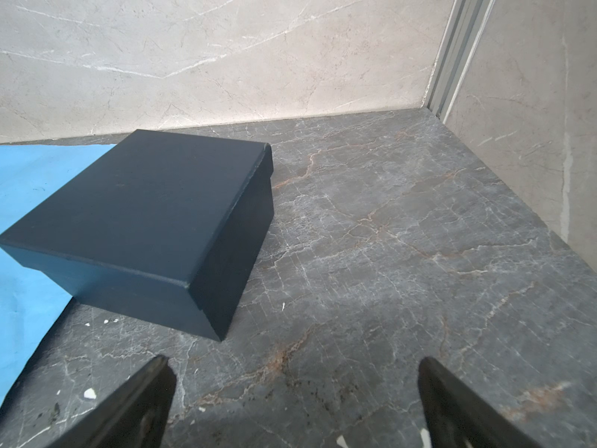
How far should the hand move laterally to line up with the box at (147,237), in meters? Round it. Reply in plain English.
Should be 0.09 m to the left.
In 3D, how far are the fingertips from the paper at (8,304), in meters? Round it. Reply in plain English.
roughly 0.26 m
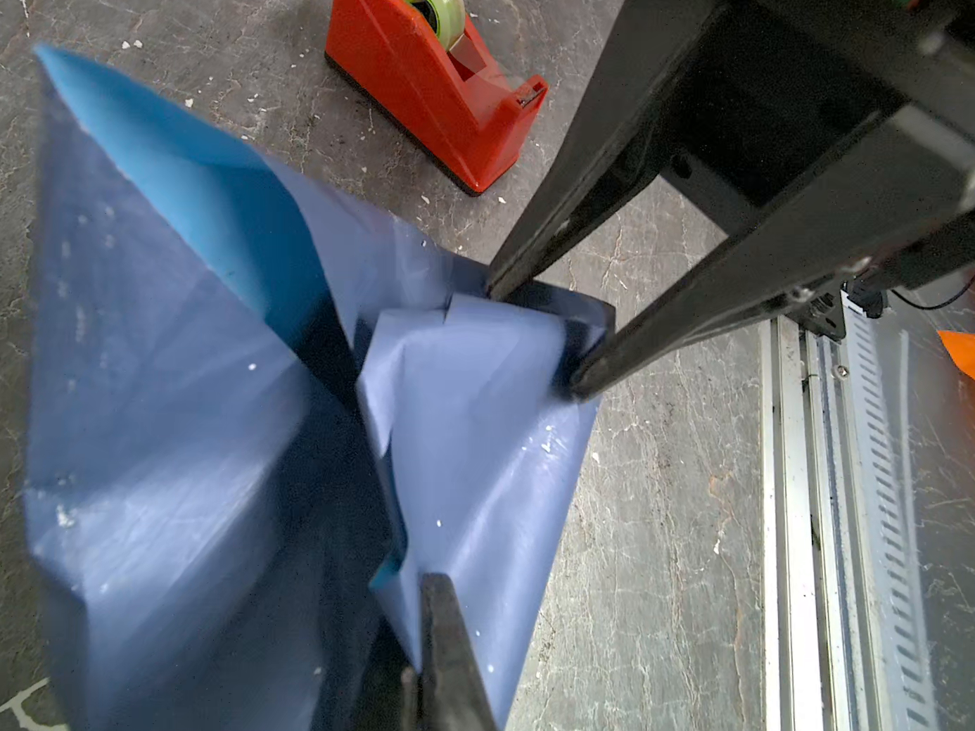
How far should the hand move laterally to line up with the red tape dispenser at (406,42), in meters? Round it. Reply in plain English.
Should be 0.01 m to the left.
